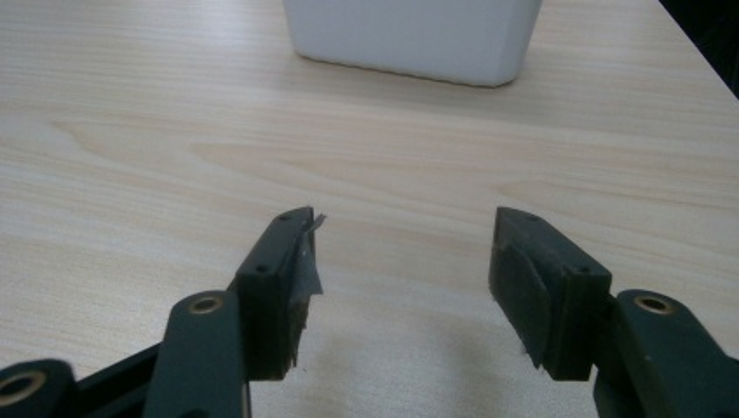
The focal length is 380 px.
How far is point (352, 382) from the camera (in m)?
0.114
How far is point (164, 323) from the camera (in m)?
0.128
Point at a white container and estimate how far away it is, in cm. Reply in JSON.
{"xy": [455, 40], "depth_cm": 20.2}
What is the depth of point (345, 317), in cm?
12.8
